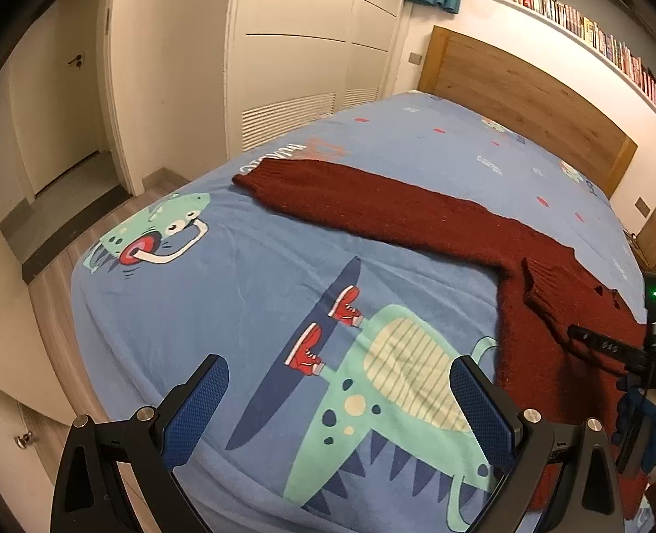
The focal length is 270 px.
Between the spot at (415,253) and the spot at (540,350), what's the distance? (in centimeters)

~19.1 centimetres

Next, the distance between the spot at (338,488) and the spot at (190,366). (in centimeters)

~15.6 centimetres

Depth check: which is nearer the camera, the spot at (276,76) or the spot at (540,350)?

the spot at (540,350)

